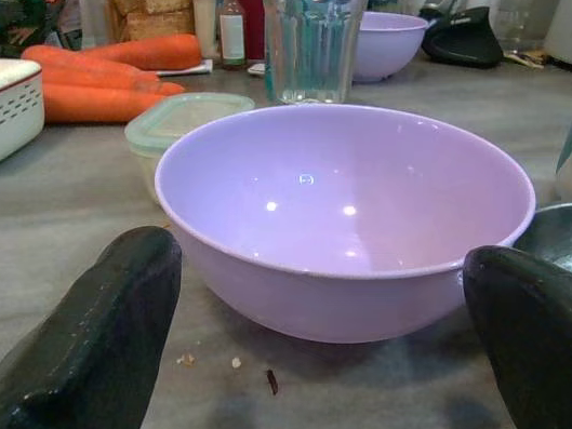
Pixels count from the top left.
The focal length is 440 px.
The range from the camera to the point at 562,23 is 57.2 centimetres.
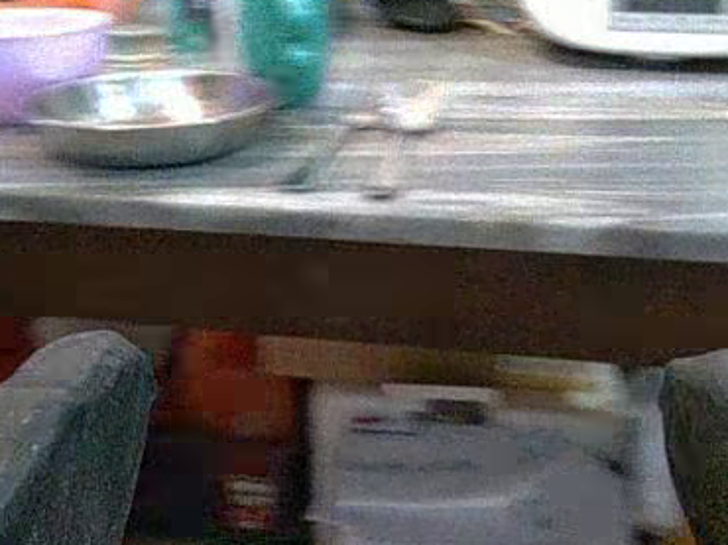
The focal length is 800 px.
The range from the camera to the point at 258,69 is 56.2 centimetres.
